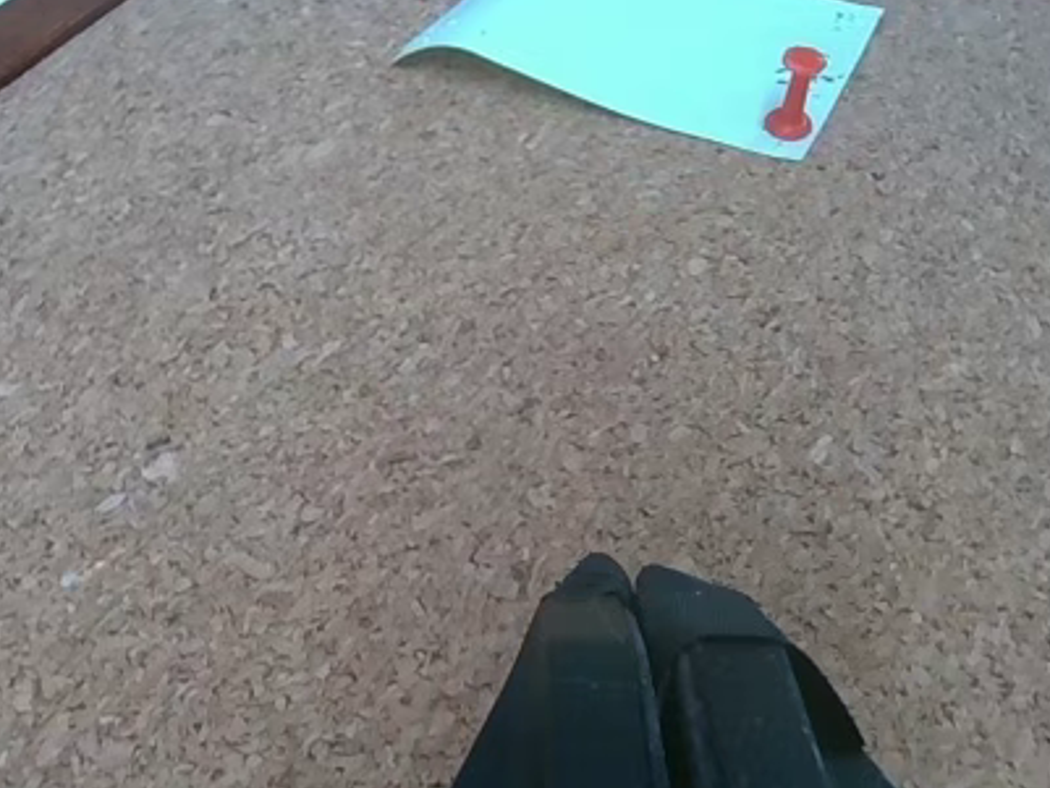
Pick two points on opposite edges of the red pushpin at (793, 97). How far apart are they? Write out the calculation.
Real span ≈ 1.6 cm
Endpoints: (783, 142), (806, 45)
Apparent span = sqrt((806 - 783)^2 + (142 - 45)^2) = 100 px
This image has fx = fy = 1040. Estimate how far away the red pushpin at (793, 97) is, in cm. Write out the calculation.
Distance from the camera = focal length * real span / apparent span = 1040 * 1.6 / 100 = 16.6 cm
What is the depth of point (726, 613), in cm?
8.6
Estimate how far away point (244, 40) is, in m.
0.183
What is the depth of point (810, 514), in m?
0.114
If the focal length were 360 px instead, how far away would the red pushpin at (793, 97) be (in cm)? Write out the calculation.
Distance from the camera = focal length * real span / apparent span = 360 * 1.6 / 100 = 5.8 cm
